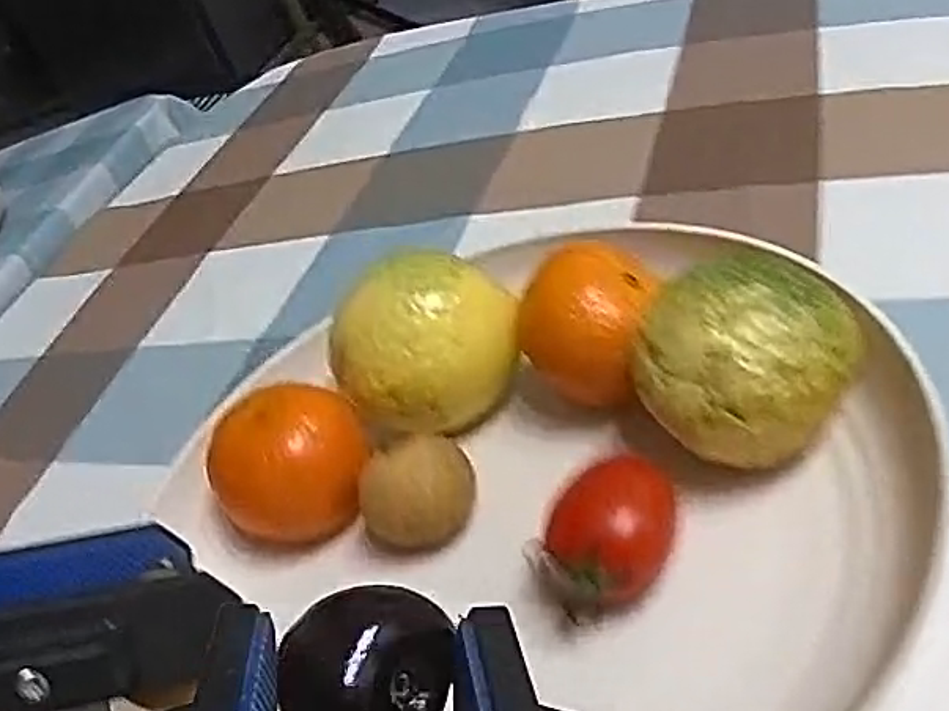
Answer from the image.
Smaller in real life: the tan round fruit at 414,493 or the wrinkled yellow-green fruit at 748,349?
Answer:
the tan round fruit
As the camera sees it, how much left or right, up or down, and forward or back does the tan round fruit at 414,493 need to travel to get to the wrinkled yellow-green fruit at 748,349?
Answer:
6.9 centimeters right, 3.3 centimeters up, 3.8 centimeters back
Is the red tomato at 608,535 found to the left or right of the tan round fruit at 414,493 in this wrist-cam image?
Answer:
right
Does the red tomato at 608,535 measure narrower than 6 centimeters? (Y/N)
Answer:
Y
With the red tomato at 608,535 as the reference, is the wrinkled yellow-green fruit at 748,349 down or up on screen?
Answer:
up
